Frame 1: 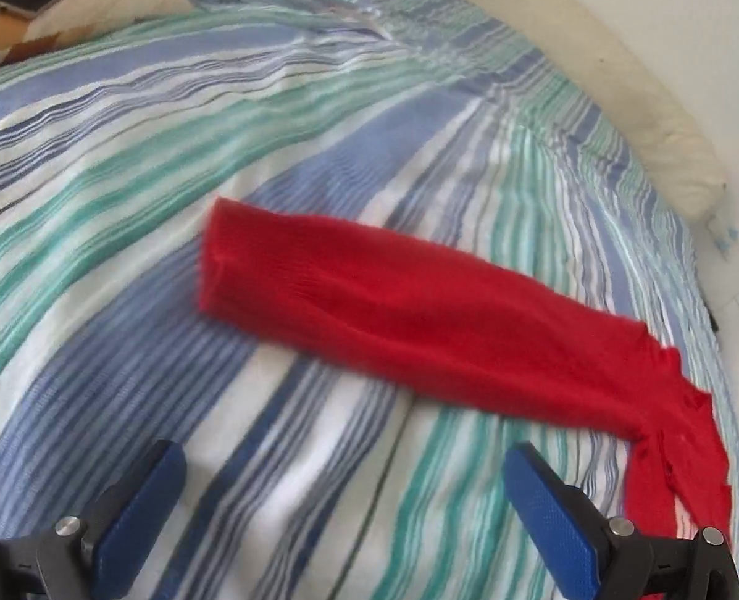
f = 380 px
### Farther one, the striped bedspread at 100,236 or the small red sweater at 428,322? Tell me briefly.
That would be the small red sweater.

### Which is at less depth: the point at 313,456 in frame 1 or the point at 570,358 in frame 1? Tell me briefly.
The point at 313,456 in frame 1 is in front.

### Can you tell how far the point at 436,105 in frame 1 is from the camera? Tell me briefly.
Roughly 41.2 centimeters.

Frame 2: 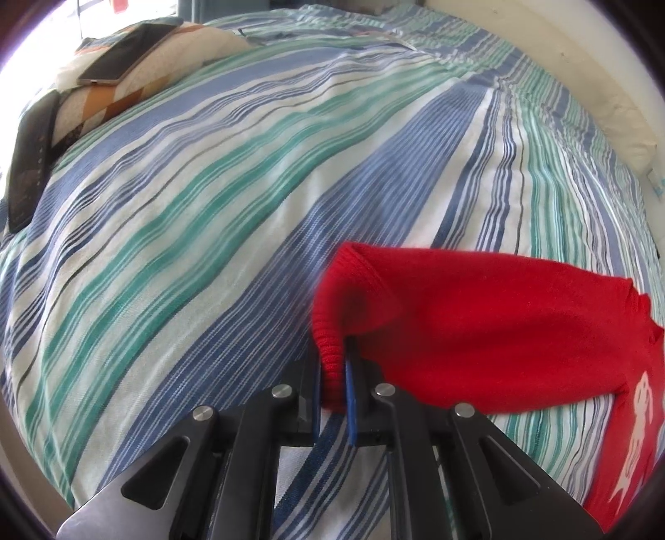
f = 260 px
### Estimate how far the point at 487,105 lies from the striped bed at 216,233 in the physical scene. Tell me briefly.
Estimated: 40.8 centimeters.

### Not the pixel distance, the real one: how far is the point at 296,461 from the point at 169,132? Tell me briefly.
Around 20.4 centimeters.

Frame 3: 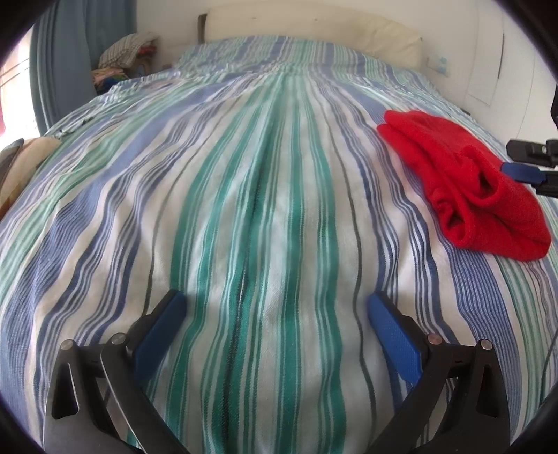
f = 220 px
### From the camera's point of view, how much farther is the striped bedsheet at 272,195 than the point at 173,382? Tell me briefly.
Roughly 6.4 centimeters.

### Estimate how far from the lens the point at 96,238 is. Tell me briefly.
10.0 centimeters.

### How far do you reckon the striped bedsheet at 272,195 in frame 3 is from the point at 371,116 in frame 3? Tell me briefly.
About 22.9 centimeters, straight-line.

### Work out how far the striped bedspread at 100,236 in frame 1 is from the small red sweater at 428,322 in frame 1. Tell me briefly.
Roughly 14.9 centimeters in a straight line.

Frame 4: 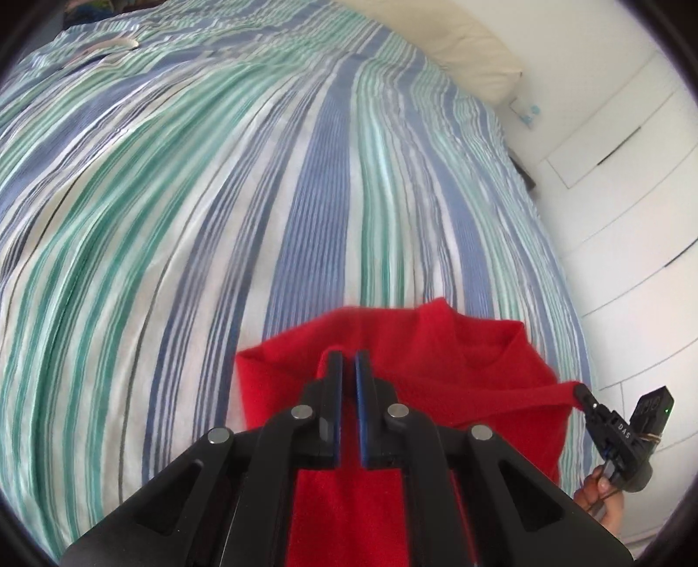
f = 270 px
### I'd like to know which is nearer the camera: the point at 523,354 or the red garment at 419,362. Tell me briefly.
I'd say the red garment at 419,362.

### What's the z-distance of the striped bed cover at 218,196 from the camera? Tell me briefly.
18.6 centimeters from the camera.

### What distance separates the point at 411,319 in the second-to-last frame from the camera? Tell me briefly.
I'd estimate 6.7 centimeters.

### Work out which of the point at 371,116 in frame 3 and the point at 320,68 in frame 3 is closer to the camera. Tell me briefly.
The point at 371,116 in frame 3 is closer.

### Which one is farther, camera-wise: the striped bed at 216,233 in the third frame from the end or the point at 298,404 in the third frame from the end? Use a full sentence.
The more distant is the striped bed at 216,233 in the third frame from the end.

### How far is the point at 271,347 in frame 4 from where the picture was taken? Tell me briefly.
About 14.7 centimeters.

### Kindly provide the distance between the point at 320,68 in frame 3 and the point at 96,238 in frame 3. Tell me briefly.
That's roughly 103.2 centimeters.

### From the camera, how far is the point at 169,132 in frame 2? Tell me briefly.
13.5 centimeters or so.

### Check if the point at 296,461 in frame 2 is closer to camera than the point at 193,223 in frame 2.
yes

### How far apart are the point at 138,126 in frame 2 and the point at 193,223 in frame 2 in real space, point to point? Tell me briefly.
My estimate is 13.8 centimeters.

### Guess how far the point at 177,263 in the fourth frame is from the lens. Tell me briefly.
It's about 14.9 centimeters away.

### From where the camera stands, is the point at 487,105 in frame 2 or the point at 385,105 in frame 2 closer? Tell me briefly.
Pretty sure it's the point at 385,105 in frame 2.

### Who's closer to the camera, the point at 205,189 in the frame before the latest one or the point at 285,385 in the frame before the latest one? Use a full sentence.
The closer one is the point at 285,385 in the frame before the latest one.

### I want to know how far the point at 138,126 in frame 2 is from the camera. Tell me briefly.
The point at 138,126 in frame 2 sits about 13.9 centimeters away.

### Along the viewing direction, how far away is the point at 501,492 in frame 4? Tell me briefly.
Roughly 4.1 centimeters from the viewpoint.

